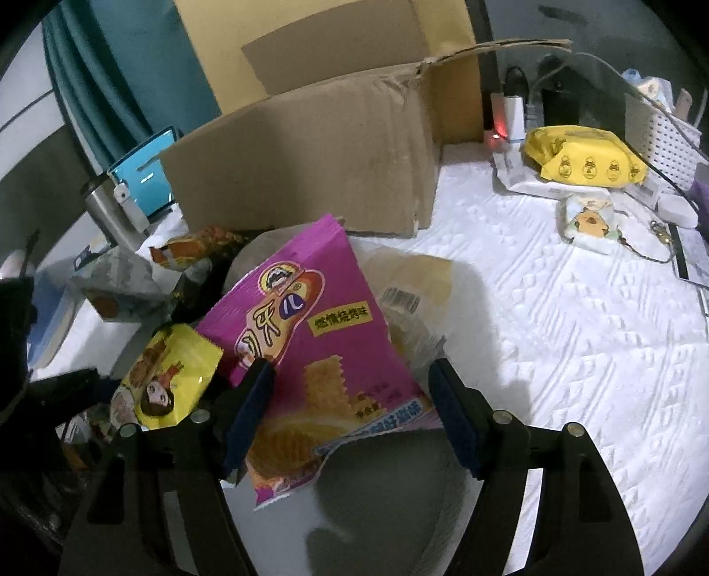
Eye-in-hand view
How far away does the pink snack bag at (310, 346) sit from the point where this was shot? 10.9 centimeters
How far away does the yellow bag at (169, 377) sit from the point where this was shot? 10.9 centimeters
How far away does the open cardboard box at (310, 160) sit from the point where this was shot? 17.6 centimeters
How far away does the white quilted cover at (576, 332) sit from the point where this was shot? 11.5 centimeters
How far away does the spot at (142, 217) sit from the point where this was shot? 36.8 centimeters
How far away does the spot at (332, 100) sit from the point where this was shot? 14.2 centimeters
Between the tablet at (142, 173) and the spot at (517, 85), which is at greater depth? the tablet at (142, 173)
